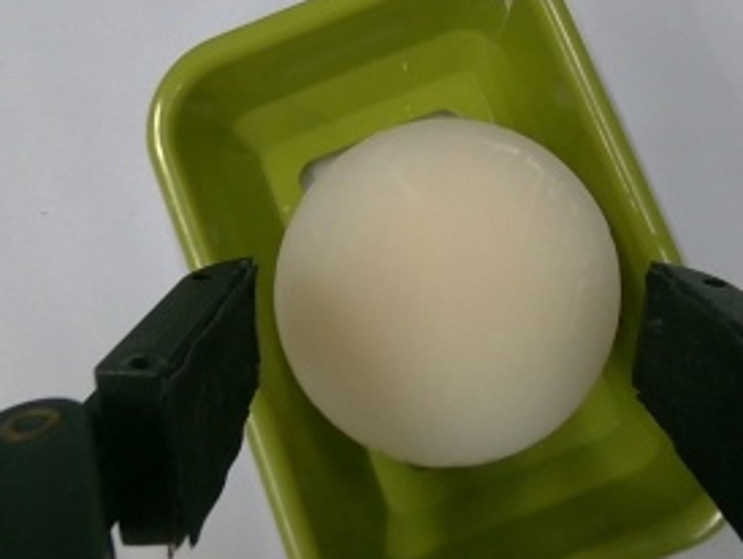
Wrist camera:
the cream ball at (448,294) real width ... 6.3 centimeters
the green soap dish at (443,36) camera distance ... 13.9 centimeters
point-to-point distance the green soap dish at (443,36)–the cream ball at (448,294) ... 6.9 centimeters
